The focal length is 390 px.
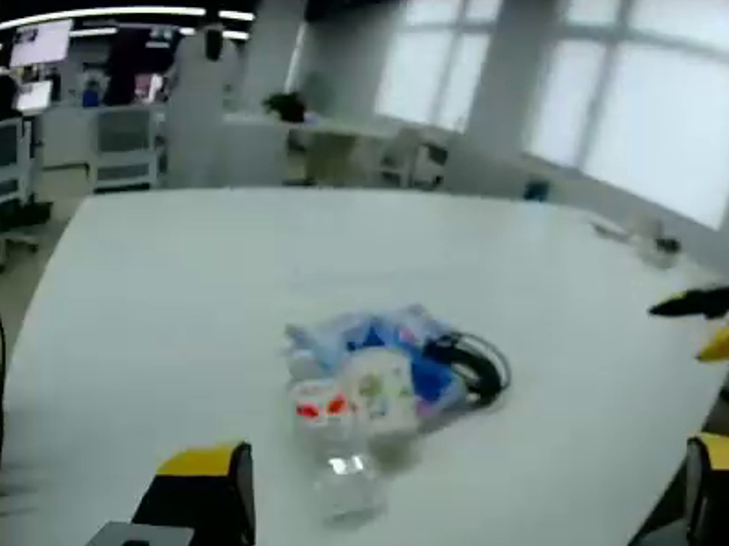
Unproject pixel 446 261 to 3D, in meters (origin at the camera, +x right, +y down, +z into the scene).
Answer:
(0.178, -0.024, 0.839)

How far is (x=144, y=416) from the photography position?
336mm

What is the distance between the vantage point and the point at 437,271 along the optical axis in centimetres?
77.9

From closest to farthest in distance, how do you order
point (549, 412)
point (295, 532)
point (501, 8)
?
point (295, 532), point (549, 412), point (501, 8)

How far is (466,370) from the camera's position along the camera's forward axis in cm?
48.9

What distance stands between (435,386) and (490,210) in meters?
1.14

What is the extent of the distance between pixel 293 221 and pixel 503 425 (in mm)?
683

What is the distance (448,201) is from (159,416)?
4.142 feet

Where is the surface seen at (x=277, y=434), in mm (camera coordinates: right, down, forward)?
(-92, 154, 354)

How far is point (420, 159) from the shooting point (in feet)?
10.64

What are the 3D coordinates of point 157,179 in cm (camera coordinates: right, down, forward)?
(-138.3, -59.1, 224.9)

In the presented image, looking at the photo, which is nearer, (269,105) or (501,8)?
(501,8)

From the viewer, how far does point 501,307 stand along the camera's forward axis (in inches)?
26.40

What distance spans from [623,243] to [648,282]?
489mm

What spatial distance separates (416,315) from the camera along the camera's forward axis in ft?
1.87

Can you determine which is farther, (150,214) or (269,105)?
(269,105)

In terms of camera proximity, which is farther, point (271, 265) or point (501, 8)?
point (501, 8)

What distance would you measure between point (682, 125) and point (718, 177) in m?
0.42

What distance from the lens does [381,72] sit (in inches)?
172.11

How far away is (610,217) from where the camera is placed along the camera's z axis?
227.4cm

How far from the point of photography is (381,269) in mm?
753

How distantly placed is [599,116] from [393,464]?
2.82 metres

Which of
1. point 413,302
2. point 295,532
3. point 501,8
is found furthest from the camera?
point 501,8
